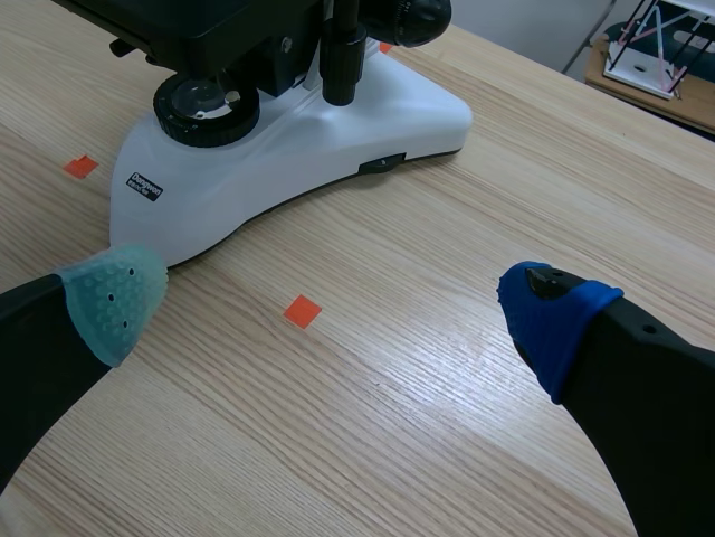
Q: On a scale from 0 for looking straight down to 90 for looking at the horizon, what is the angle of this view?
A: 30 degrees.
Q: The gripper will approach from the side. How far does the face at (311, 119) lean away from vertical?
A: 59 degrees.
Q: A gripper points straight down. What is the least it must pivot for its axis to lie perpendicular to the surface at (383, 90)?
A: 10 degrees.
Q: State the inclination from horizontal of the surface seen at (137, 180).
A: 20 degrees.
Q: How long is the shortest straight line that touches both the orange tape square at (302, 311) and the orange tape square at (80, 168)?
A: 7.7 inches.
